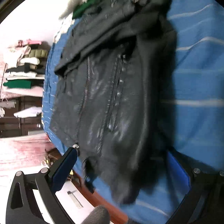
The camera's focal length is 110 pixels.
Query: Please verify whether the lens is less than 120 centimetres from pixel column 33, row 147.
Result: No.
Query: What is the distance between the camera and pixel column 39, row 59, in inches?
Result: 47.7 inches.
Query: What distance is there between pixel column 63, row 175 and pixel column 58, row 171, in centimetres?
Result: 0.9 centimetres.
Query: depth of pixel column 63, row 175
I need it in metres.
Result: 0.074 metres.
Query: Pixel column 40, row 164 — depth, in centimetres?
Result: 166.7 centimetres.
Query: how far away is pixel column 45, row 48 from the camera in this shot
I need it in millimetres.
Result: 1502 millimetres.
